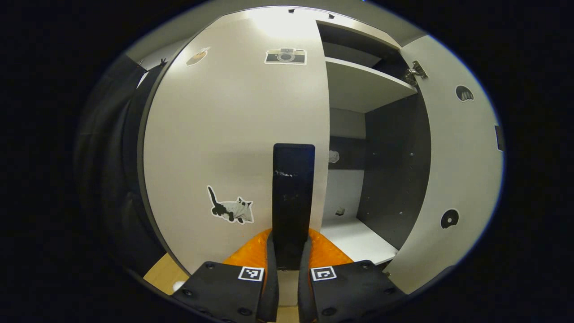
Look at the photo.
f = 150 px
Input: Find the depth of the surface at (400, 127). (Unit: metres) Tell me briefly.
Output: The camera sees the surface at (400, 127) at a depth of 0.259 metres.
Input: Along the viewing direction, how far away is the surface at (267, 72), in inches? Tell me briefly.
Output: In camera coordinates, the surface at (267, 72) has a depth of 5.1 inches.
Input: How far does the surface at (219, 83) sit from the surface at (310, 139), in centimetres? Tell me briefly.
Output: The surface at (310, 139) and the surface at (219, 83) are 13.0 centimetres apart.
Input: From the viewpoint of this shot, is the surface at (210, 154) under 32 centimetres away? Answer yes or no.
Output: yes
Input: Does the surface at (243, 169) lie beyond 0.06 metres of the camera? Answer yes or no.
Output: yes
